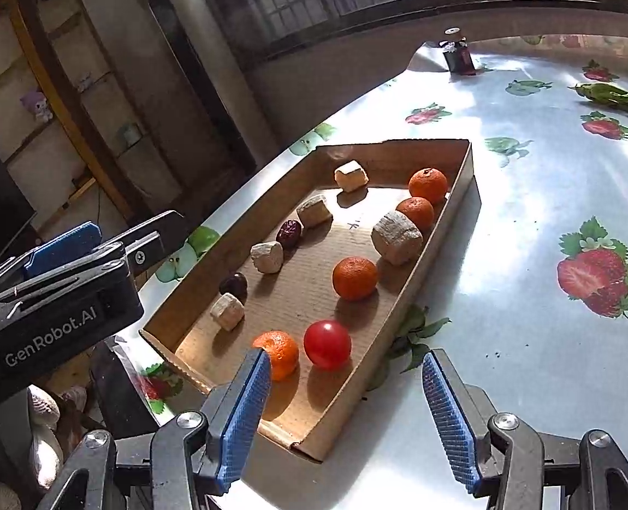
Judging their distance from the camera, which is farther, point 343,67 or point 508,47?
point 343,67

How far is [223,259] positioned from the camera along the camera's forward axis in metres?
0.34

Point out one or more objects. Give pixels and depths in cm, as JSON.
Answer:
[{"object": "mandarin", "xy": [278, 352], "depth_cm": 20.6}, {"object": "cherry tomato", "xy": [327, 344], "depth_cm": 19.6}, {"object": "tablecloth", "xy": [514, 283], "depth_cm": 19.6}, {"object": "cardboard tray", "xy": [451, 212], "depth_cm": 24.9}]

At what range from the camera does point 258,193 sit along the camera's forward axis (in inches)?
16.95

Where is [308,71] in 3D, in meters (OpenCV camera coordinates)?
(-0.047, -1.006, 1.649)

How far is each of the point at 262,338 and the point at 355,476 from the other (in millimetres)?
106

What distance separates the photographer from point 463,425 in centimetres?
7.2

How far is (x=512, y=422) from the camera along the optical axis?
6.7 cm

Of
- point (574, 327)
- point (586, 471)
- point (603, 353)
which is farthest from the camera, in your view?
point (574, 327)

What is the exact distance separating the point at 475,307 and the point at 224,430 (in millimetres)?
178

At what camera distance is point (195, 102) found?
1771 mm

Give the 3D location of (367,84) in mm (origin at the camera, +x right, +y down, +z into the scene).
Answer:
(246, -844, 1492)

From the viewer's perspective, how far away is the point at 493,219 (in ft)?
0.81

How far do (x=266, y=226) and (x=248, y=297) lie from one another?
0.10 meters

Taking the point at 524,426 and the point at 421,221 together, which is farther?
the point at 421,221

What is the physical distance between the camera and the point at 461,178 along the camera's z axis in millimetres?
257

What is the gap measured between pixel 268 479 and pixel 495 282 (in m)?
0.20

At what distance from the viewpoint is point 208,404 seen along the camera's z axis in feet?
0.28
